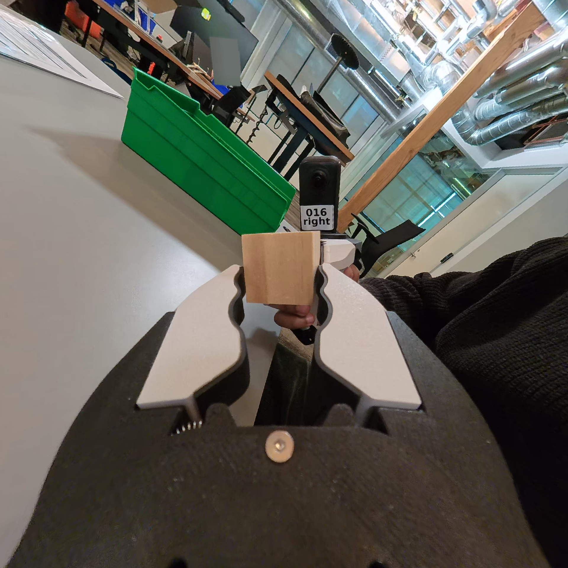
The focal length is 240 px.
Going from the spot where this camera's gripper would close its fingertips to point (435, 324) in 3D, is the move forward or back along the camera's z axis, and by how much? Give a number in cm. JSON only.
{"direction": "forward", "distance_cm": 21.8}

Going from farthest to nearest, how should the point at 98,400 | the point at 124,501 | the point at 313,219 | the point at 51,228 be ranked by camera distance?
the point at 313,219 > the point at 51,228 > the point at 98,400 > the point at 124,501

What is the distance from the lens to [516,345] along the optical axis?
0.237m

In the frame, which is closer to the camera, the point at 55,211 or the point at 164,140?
the point at 55,211

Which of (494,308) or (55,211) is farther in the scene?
(494,308)

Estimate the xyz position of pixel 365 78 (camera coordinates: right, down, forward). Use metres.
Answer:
(1.667, -4.201, 4.873)

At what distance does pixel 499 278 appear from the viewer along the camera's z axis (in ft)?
1.064

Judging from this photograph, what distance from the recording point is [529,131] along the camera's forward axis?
3.030 metres

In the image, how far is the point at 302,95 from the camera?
1541 mm

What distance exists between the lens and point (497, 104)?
2.568m

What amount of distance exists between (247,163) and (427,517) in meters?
0.612

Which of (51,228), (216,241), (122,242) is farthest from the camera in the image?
(216,241)

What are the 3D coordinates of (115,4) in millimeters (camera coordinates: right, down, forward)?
(-1252, -2078, 1770)

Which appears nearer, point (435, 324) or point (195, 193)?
point (435, 324)

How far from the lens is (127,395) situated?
0.210 ft

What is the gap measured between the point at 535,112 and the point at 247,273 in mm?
3871

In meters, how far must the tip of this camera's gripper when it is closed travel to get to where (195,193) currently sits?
0.333

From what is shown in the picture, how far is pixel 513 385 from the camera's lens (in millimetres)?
214

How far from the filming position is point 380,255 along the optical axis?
1990 mm

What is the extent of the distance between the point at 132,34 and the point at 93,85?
3267 mm

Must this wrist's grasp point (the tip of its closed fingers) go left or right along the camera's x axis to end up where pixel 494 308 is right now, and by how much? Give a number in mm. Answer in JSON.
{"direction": "right", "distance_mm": 253}

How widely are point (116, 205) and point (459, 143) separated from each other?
15.408ft

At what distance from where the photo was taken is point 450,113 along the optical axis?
7.714 ft

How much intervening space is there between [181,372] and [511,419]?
279 millimetres

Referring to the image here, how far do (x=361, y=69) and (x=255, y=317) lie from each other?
251.87 inches

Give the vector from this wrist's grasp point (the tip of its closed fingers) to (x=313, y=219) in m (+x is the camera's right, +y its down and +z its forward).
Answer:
(0.036, -0.068, 0.140)

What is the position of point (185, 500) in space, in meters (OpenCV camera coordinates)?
(-0.018, 0.039, 0.043)
